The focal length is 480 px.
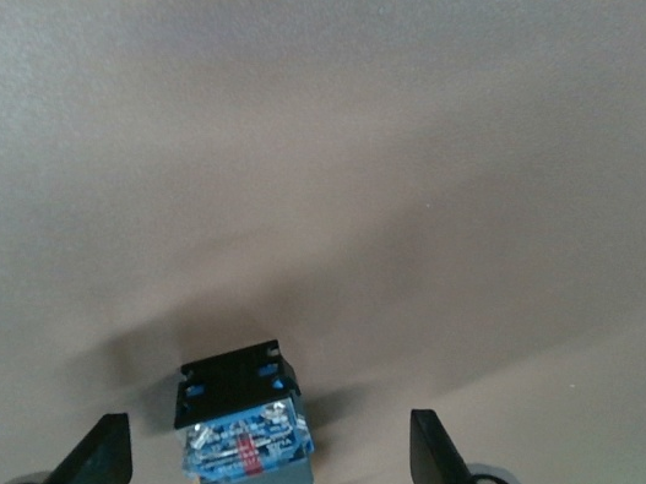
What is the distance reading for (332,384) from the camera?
161 millimetres

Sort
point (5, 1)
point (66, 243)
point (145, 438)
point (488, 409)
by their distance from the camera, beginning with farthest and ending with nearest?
point (488, 409), point (145, 438), point (66, 243), point (5, 1)

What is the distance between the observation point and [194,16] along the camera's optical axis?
0.364 ft

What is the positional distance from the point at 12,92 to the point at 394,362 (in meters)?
0.135

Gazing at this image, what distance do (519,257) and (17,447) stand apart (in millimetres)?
171

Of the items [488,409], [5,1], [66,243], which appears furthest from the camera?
[488,409]

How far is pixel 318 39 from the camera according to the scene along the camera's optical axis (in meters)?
0.119

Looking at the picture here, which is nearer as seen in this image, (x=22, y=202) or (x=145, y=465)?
(x=22, y=202)

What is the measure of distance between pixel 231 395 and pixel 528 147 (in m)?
0.113

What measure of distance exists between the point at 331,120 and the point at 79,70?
63 millimetres

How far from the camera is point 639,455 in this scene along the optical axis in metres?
0.212

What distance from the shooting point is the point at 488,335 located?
0.167 meters

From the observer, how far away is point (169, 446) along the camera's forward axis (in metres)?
0.156

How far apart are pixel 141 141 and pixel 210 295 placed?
0.158 ft

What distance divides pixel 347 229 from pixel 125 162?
6.4 centimetres

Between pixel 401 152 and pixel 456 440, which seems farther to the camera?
pixel 456 440

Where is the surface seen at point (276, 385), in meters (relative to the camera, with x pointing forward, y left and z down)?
(0.136, 0.013, 0.041)

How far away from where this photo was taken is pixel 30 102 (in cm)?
11.0

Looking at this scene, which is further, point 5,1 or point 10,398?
point 10,398

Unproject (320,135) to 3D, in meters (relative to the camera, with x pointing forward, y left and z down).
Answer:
(0.128, 0.001, -0.029)

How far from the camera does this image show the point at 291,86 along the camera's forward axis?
0.400ft

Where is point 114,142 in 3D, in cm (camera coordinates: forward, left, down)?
(11.7, 5.3, -2.5)

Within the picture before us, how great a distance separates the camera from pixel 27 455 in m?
0.145
